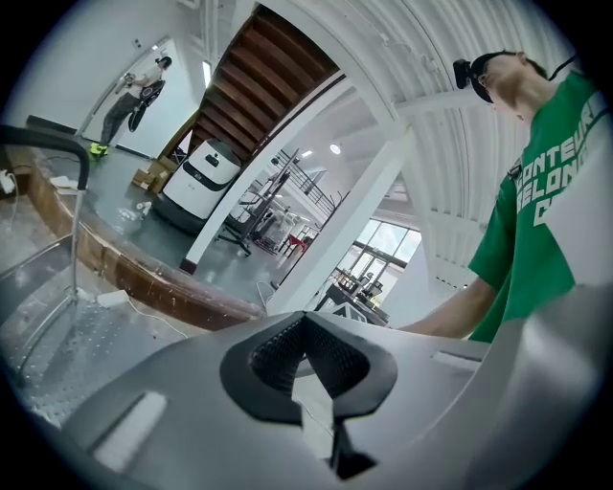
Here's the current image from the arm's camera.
Comparing pixel column 375, row 267 and pixel column 375, row 320, the smaller distance from the camera belongs to pixel column 375, row 320.
The distance between the camera and pixel column 246, row 240 comes out to 3.2m.
The depth of pixel column 238, row 255 is 2.0m.
The depth at pixel column 249, row 242 is 3.1m.
Comparing how far pixel column 326, row 178 and pixel column 184, row 184 are from the camera, the farther is pixel column 326, row 178.
The vector from pixel column 326, row 178 to pixel column 184, row 184 has a length of 6.2m.
